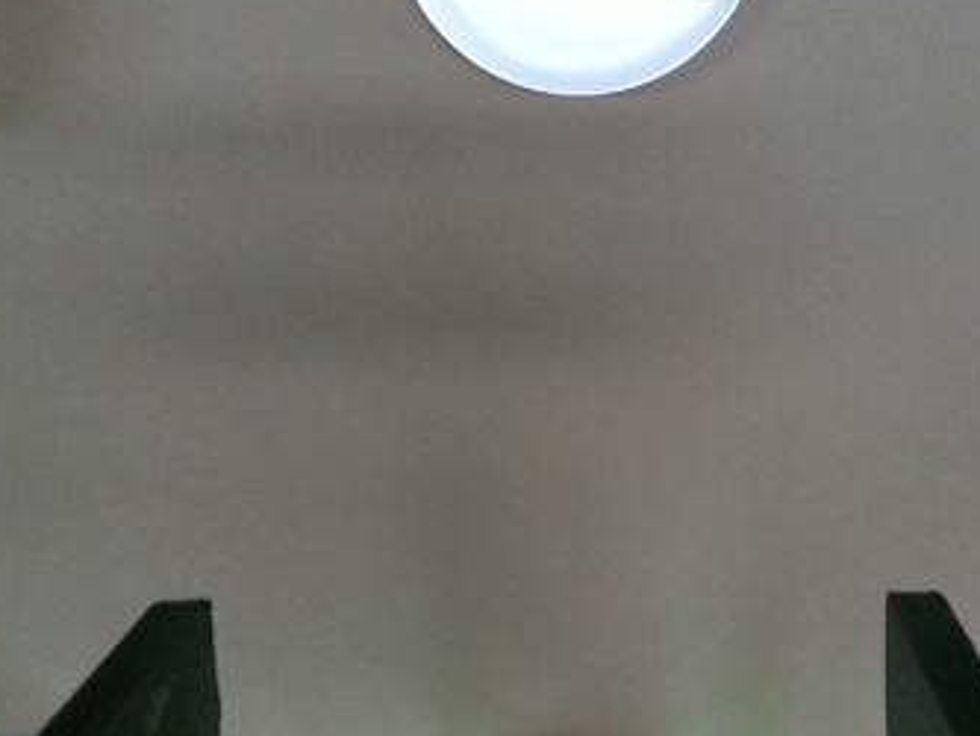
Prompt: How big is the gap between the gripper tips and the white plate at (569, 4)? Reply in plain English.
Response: roughly 446 mm

